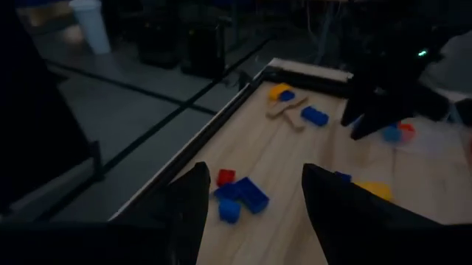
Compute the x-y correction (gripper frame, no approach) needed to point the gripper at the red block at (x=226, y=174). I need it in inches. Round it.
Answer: Move the gripper 1in left and 7in down.
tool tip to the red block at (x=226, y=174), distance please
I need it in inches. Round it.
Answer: 14in, roughly.
